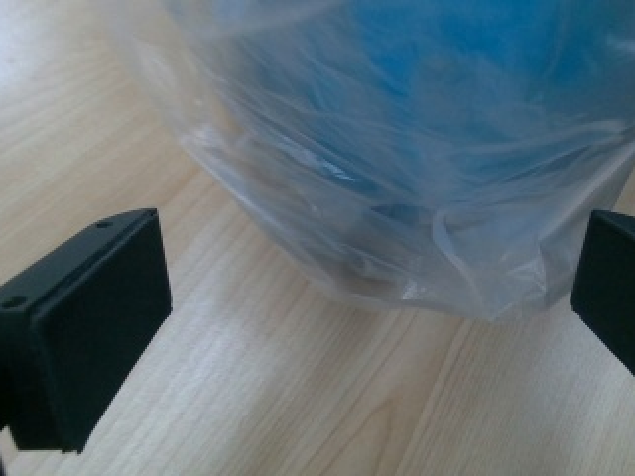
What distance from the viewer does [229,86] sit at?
23.1 centimetres

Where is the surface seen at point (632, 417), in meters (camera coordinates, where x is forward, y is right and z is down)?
(0.169, 0.131, 0.075)

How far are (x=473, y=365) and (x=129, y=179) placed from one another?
17.6 centimetres

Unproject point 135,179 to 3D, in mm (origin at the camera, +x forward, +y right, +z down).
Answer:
(209, -85, -28)

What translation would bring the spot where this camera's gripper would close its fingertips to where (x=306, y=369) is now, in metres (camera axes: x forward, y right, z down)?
(0.066, -0.016, 0.057)

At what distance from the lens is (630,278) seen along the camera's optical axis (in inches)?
2.89

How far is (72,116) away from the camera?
22.3cm

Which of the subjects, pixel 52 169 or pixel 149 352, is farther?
pixel 52 169

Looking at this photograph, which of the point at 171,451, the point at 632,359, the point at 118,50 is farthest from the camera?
the point at 118,50

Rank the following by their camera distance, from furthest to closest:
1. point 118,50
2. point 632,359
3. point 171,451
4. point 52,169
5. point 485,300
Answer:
1. point 118,50
2. point 52,169
3. point 485,300
4. point 171,451
5. point 632,359

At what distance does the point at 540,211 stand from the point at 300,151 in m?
0.116

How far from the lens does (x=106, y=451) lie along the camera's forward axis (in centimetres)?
15.9

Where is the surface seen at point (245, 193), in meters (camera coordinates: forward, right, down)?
(0.205, -0.034, -0.021)

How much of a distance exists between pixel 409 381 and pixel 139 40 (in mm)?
231

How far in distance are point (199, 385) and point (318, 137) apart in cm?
12.5

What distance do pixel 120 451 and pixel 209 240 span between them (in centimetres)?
8.7

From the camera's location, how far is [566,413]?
0.169 meters

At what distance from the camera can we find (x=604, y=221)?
79mm

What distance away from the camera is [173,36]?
0.247 meters

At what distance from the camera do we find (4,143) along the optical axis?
0.703ft

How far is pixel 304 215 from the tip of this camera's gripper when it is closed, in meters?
0.095

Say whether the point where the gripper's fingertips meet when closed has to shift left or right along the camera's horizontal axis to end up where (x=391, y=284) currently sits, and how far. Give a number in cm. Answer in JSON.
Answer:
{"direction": "right", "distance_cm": 2.1}

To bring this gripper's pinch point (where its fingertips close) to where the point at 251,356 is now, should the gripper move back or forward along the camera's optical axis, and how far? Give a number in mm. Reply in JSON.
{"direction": "forward", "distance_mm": 68}

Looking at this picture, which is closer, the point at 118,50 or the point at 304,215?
the point at 304,215

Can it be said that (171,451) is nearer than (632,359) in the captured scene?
No

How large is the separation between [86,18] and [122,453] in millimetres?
232

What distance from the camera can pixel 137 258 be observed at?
8.1 cm
